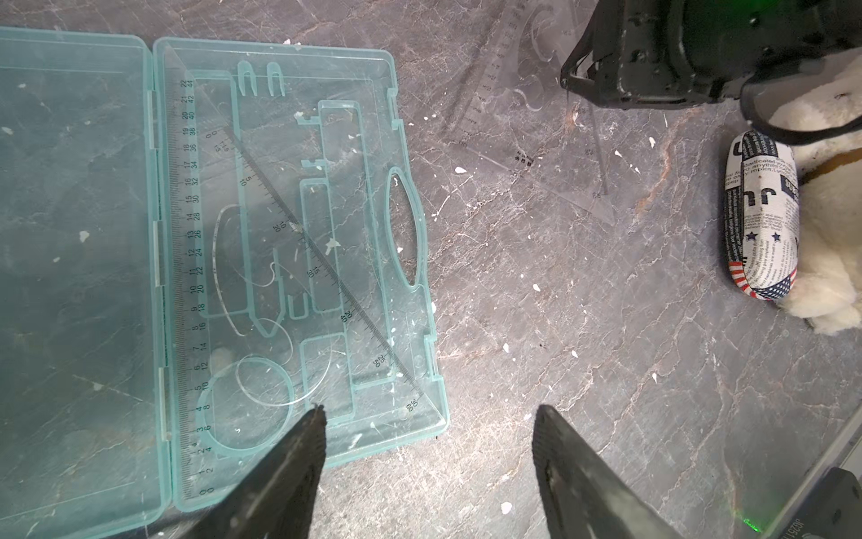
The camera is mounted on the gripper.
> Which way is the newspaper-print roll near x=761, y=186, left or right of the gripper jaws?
right
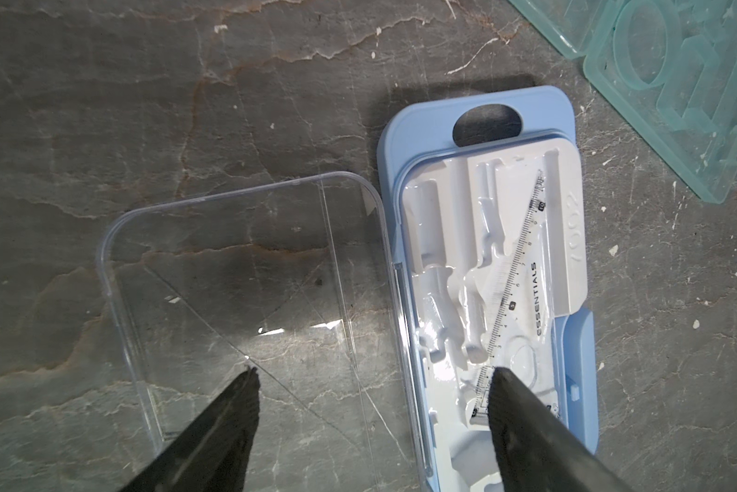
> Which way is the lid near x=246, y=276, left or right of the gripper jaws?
left
